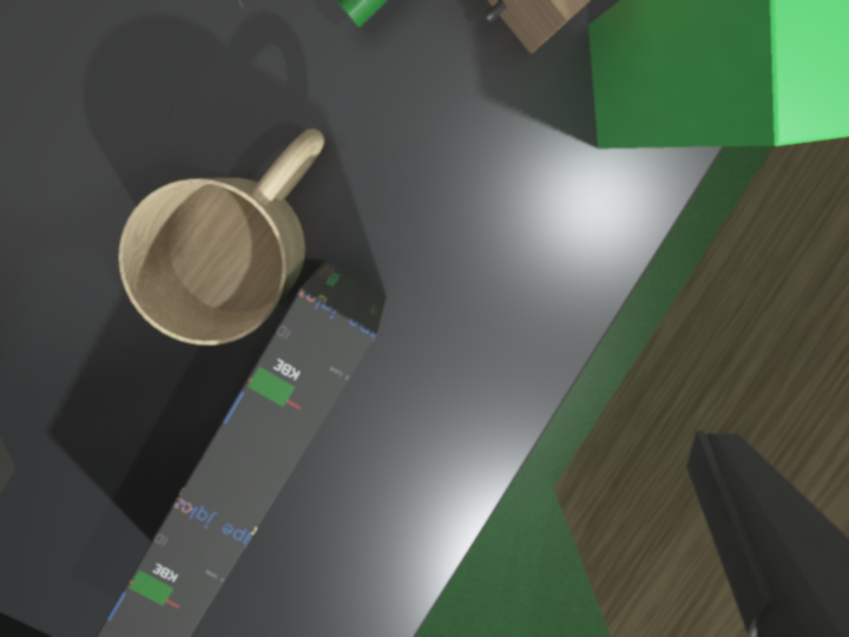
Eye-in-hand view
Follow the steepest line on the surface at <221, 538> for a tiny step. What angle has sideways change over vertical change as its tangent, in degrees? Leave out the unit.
90
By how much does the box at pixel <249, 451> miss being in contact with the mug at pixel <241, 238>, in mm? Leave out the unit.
7
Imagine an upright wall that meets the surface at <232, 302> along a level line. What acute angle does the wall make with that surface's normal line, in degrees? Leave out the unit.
0
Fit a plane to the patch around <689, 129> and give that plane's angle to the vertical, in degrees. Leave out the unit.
0
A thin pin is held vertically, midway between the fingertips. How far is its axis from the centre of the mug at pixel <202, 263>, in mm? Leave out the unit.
94
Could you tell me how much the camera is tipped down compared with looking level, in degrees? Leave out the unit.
78
